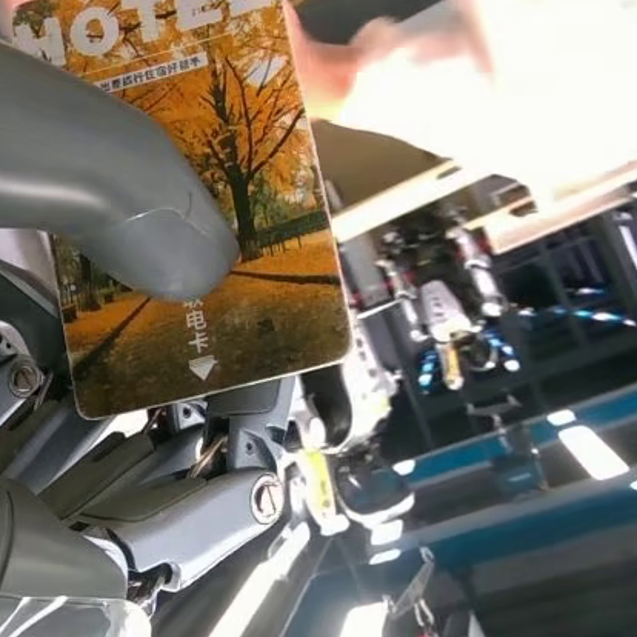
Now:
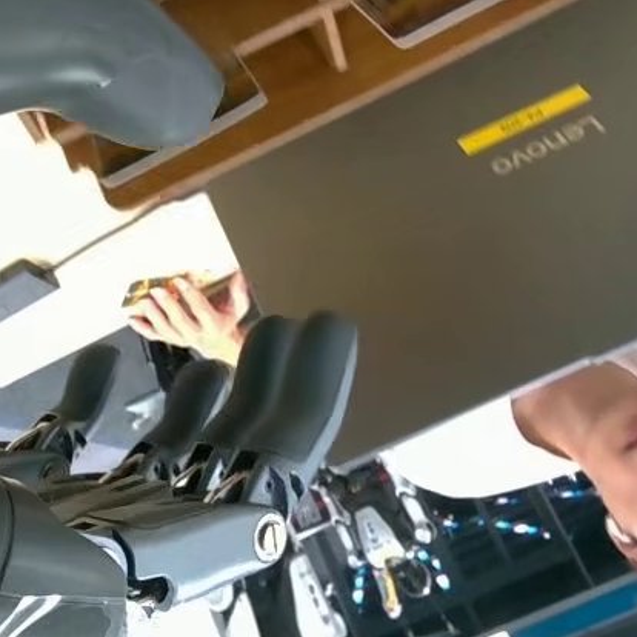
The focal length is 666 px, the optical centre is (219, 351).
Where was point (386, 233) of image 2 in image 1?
out of view
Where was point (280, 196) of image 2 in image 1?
out of view
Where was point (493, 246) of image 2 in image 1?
out of view
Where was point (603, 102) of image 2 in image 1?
out of view
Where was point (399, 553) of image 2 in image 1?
[465, 326]
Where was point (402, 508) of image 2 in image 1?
[471, 281]
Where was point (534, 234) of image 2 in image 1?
out of view
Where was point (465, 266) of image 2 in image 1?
out of view
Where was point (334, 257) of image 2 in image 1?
out of view
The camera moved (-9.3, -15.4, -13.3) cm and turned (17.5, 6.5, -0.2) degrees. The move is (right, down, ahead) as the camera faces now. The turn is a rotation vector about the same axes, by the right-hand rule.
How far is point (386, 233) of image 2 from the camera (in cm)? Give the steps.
Match in image 1: out of view, so can't triangulate
Depth by eye ≈ 35.7 cm
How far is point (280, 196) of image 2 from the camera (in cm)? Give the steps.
Match in image 1: out of view, so can't triangulate
Depth by eye ≈ 39.6 cm
